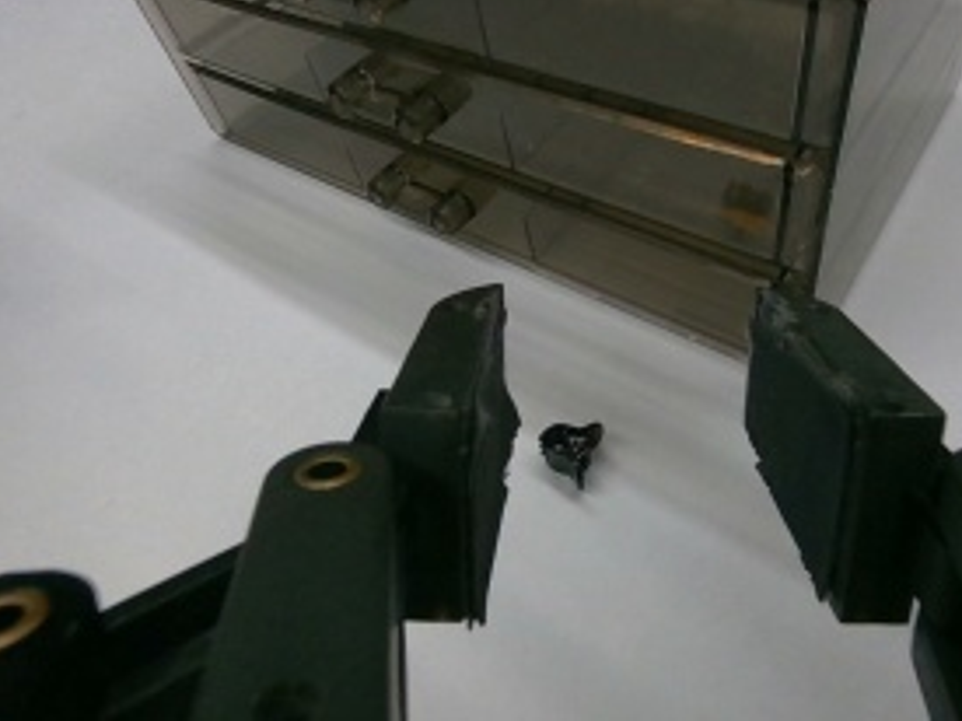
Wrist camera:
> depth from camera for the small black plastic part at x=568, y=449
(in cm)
17.5
